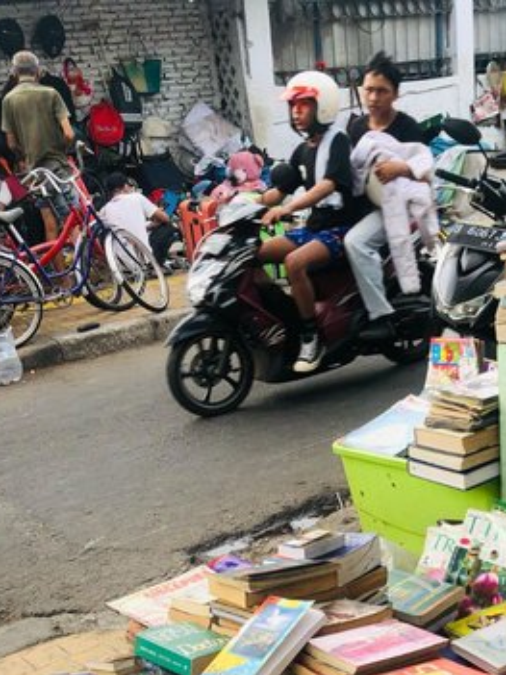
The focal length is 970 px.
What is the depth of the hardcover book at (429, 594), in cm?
288.3
